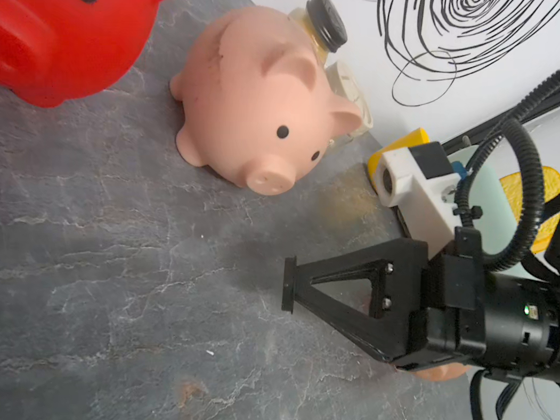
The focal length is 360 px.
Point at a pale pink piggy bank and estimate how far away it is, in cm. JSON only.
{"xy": [264, 111], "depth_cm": 21.0}
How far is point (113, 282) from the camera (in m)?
0.18
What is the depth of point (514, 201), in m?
0.56
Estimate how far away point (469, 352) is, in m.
0.17
